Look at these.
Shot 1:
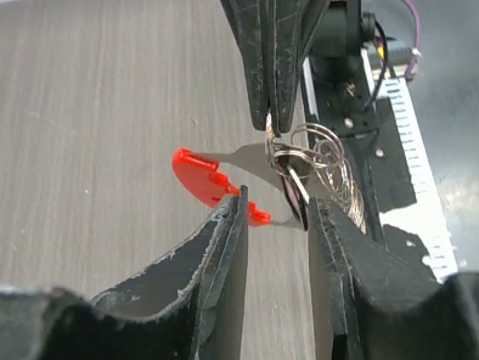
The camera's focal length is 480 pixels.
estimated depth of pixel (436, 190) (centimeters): 53
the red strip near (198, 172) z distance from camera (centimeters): 23
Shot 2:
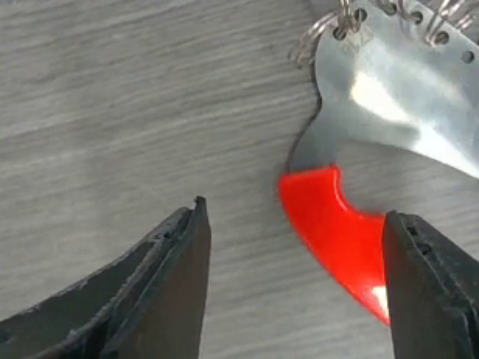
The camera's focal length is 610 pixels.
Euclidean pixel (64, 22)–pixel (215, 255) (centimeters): 9
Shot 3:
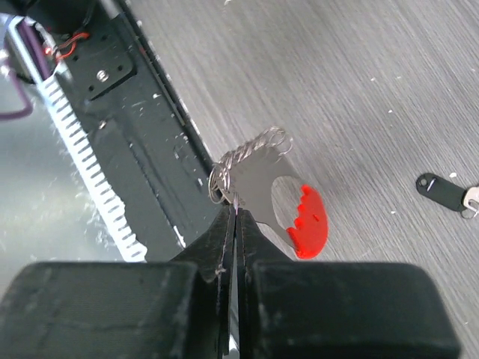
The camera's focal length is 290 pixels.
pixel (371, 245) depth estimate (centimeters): 28
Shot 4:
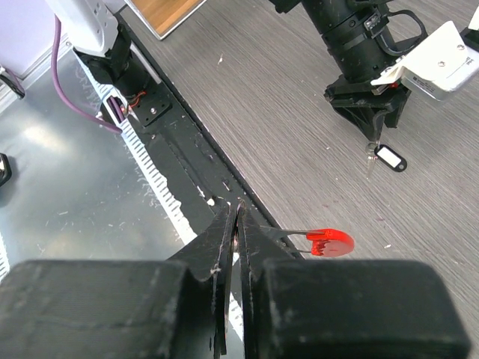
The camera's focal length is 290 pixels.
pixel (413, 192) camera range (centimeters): 38
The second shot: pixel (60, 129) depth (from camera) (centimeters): 20
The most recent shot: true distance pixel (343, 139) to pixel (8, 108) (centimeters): 79
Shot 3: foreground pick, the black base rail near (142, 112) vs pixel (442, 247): pixel (442, 247)
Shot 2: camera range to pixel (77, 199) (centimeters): 20
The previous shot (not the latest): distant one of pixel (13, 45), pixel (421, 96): pixel (13, 45)
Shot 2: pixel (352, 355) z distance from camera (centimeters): 20
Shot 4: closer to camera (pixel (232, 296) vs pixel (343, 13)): pixel (343, 13)
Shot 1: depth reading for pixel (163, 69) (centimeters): 69
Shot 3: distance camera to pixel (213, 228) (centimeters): 11
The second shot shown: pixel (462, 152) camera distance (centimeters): 19
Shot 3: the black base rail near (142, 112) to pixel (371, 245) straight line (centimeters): 27
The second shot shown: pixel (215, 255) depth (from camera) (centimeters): 20
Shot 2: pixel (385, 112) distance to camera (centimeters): 19
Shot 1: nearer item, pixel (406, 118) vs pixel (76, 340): pixel (76, 340)
